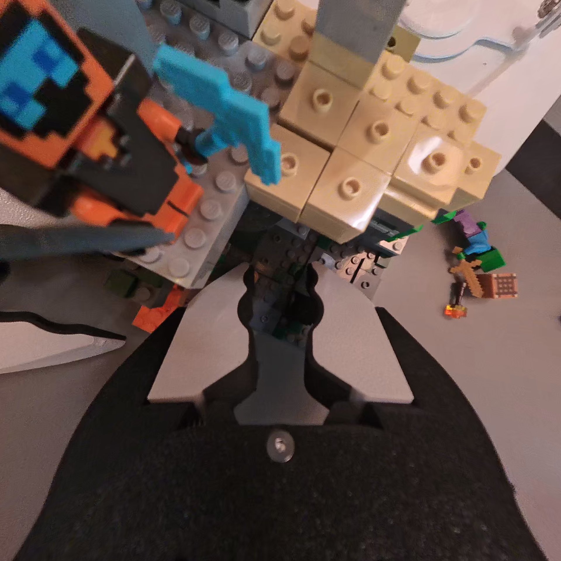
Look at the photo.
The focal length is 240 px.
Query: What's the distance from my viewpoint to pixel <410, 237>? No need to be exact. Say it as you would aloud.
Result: Sixteen centimetres
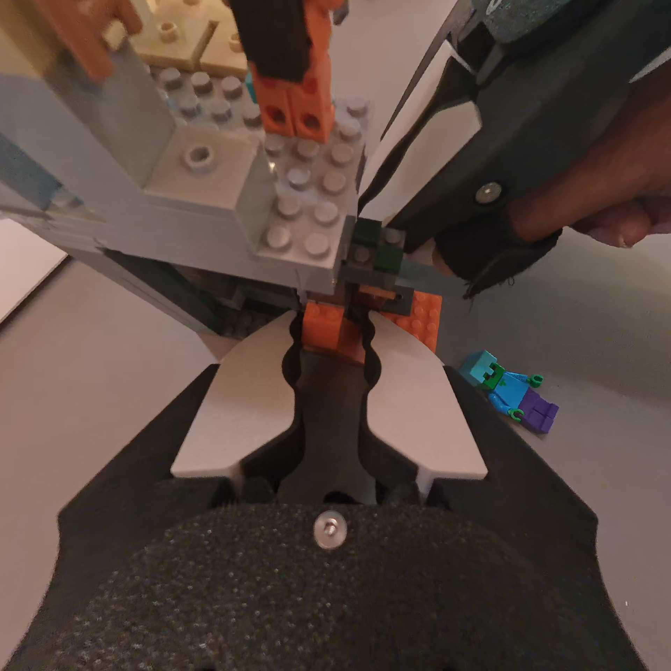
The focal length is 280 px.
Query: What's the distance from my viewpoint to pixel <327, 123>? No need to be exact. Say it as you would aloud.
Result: Six centimetres
